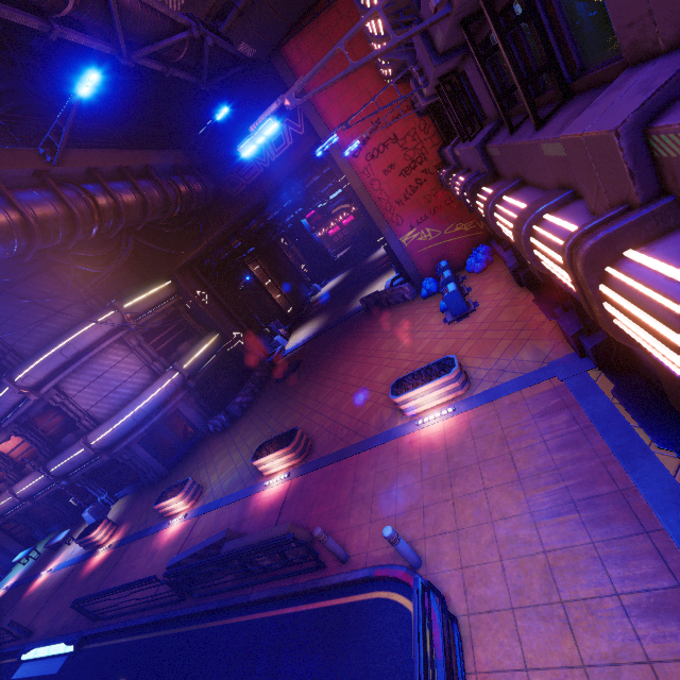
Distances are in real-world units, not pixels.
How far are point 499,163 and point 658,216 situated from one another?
444cm

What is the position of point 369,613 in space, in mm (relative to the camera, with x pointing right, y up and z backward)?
(565, -5287, -6570)

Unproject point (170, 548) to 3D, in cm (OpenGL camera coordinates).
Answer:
(-644, -793, -1292)

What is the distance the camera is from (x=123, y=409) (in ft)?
59.4

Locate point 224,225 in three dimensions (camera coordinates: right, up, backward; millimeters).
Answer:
(-6972, 6908, -20562)

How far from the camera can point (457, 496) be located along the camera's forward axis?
7.18 meters

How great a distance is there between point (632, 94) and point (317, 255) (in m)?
48.4

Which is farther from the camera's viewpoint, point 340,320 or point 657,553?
point 340,320

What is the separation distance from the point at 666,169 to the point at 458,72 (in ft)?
24.6

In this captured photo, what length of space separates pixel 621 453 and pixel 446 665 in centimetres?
440

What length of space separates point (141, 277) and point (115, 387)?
7.88m

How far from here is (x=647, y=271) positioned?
81.4 inches

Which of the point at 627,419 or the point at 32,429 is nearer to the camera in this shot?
the point at 627,419

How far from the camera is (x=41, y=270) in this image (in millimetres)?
17922

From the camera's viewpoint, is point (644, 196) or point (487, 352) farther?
point (487, 352)

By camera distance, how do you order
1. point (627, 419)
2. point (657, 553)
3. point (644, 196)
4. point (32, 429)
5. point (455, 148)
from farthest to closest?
point (32, 429)
point (455, 148)
point (627, 419)
point (657, 553)
point (644, 196)

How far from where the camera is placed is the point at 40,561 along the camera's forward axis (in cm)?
2194

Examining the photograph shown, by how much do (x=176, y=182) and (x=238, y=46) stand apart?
6557mm

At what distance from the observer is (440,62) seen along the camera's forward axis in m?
5.93

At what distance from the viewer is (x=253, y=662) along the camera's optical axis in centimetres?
725

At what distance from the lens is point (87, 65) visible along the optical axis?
18.3 metres

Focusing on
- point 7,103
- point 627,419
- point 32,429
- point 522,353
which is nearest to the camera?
point 627,419

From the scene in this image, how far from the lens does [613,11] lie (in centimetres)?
241
